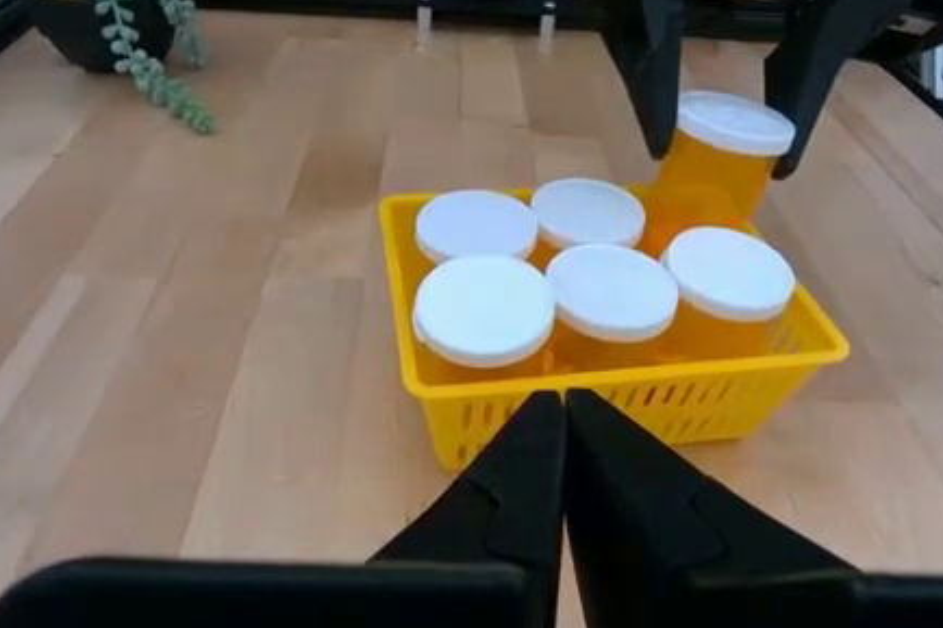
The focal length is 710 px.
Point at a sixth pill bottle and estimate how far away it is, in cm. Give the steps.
Location: (728, 172)
Edge pixels: (660, 161), (761, 200)
Size in pixels = √((761 − 660)² + (200 − 161)²) = 108 px
Real size ≈ 4.2 cm
Depth = focal length × real size / size in pixels = 710 × 4.2 / 108 = 27.6 cm
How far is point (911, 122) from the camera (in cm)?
52.9
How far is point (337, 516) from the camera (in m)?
0.236
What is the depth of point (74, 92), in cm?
47.2
